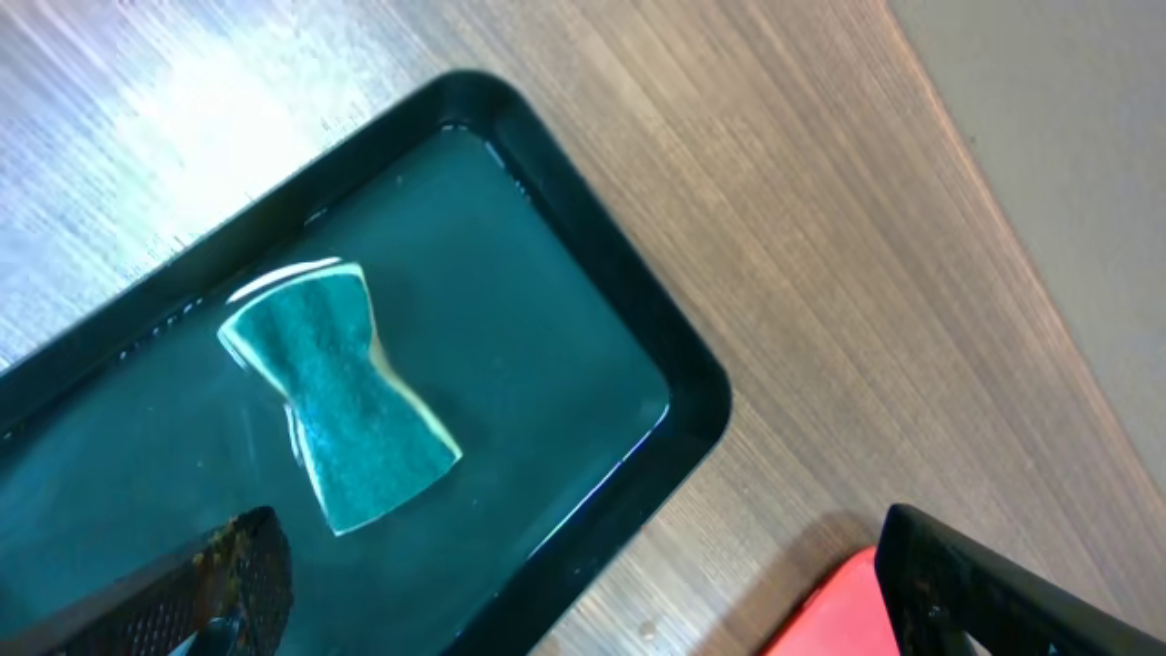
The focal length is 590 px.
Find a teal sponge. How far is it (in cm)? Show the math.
Pixel: (347, 420)
Edge pixels: (280, 287), (405, 501)
Apparent span = sqrt((405 - 280)^2 + (501 - 287)^2) = 248 px
Physical span ≈ 9.3 cm
Distance from the camera = focal length * physical span / apparent span = 590 * 9.3 / 248 = 22.1 cm
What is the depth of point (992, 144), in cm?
38.3
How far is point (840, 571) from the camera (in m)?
0.34
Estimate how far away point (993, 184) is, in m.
0.40
